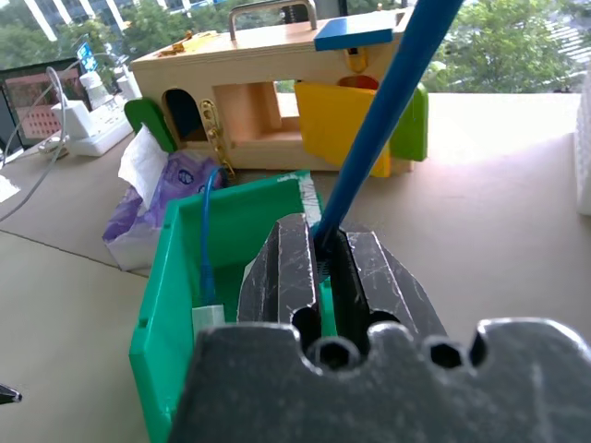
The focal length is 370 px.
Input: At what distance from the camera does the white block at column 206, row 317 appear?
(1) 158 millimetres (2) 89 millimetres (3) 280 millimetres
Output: 3
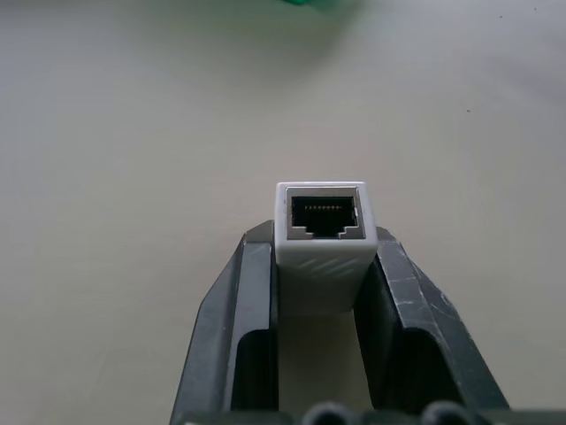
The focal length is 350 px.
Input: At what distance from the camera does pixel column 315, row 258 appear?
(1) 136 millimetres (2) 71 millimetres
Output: 2
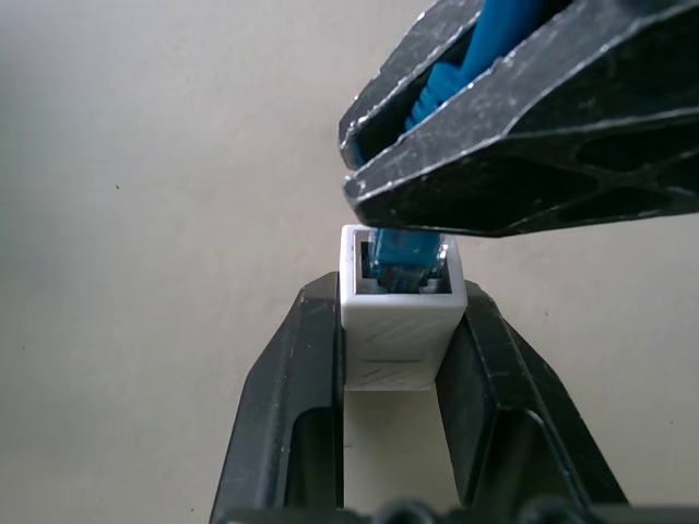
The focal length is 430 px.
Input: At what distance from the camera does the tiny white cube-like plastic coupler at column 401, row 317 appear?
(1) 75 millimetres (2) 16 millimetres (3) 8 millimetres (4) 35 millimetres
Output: 1
